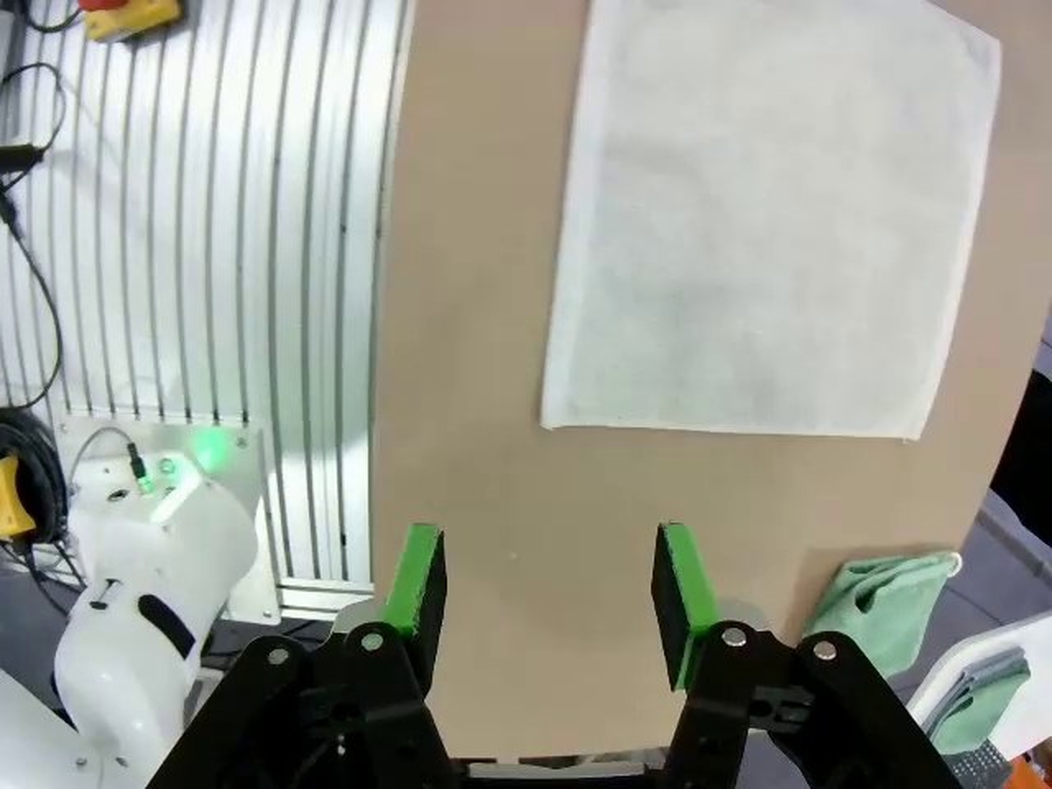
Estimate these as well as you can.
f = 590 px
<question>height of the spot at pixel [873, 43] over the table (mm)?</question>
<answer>About 0 mm.</answer>
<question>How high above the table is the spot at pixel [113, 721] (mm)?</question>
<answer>About 132 mm.</answer>
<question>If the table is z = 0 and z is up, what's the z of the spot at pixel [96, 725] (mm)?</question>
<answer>About 136 mm.</answer>
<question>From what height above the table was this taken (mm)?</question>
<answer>About 353 mm.</answer>
